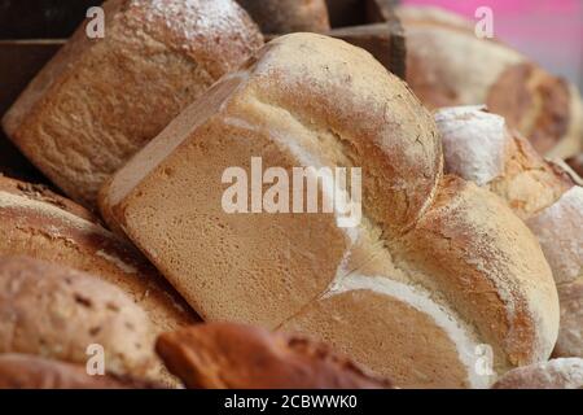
Please report the distance between the lens and the loaf of bread at x=318, y=263. I need it in centimeters. Leave out the unit. Answer: 81.3
If I'm looking through this camera, how far away is the spot at x=420, y=318 in centimeters? Leave out the unit. Answer: 82.1
Range to the dark brown bread at x=258, y=359 in centimeters? Leave out the unit. Answer: 60.4
What's the spatial distance between the spot at x=420, y=318 and the dark brown bread at x=258, y=359 in centimeters? Leave out the unit. Answer: 23.2
The spot at x=13, y=117 vs the spot at x=214, y=263: is the first one farther from the camera? Answer: Yes.
For this image, determine the depth of the spot at x=305, y=196. I need it in centimeters. Leave out the unit. Answer: 80.1
If you measured straight from the spot at x=13, y=117 to the loaf of bread at x=318, y=263 with a ruler, what would you get in centimeters? Leave out the unit. Answer: 24.5
